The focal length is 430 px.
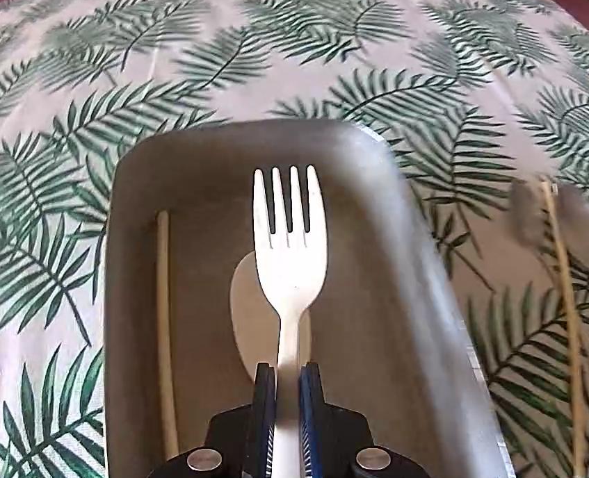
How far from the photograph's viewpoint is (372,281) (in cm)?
20.6

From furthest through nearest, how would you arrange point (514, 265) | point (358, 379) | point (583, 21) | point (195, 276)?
point (583, 21), point (514, 265), point (195, 276), point (358, 379)

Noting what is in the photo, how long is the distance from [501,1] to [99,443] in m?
0.683

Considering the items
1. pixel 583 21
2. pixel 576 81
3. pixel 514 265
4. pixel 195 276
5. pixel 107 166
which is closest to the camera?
pixel 195 276

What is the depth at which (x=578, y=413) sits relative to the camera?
0.558 feet

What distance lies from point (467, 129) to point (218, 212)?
0.628 feet

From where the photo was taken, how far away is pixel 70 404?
0.158 m

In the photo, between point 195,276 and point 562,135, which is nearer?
point 195,276

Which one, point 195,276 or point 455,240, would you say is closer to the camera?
point 195,276

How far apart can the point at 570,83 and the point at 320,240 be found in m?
0.413

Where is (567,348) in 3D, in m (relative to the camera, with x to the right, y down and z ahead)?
(0.148, 0.056, 0.192)

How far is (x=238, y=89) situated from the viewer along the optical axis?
0.966ft

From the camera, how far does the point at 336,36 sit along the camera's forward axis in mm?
358

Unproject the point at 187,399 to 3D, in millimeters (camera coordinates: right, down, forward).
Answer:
(-44, 66, 164)

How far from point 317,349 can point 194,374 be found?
0.054 metres

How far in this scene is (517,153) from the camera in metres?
0.283

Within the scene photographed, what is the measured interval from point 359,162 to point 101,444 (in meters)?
0.173

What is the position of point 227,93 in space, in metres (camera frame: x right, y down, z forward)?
(-0.047, -0.104, 0.291)

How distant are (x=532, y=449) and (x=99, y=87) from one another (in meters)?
0.365

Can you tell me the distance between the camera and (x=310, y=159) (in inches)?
8.14

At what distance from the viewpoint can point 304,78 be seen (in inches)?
12.18

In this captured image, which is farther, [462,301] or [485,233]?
[485,233]

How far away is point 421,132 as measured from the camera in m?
0.279
